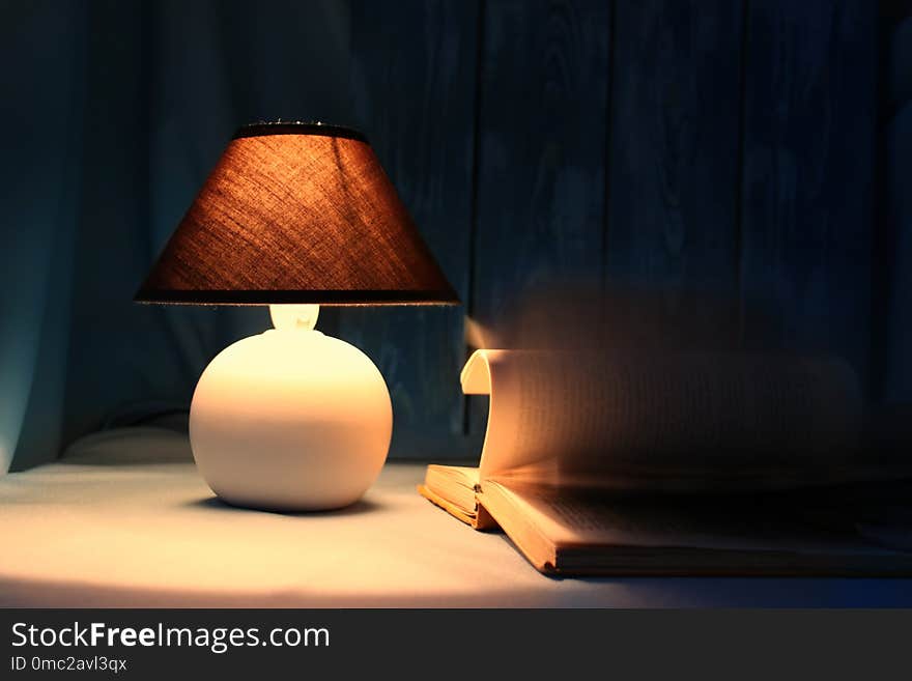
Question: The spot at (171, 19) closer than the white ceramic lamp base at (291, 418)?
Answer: no

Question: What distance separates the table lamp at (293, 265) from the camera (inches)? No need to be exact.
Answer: roughly 40 inches

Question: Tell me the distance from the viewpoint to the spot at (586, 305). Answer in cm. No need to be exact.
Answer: roughly 137 centimetres

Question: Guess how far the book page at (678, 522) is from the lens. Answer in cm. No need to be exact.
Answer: roughly 97 centimetres

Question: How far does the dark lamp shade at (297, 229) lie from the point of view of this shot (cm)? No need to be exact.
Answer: roughly 102 centimetres

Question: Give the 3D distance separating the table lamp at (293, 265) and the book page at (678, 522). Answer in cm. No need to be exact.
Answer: roughly 26 centimetres

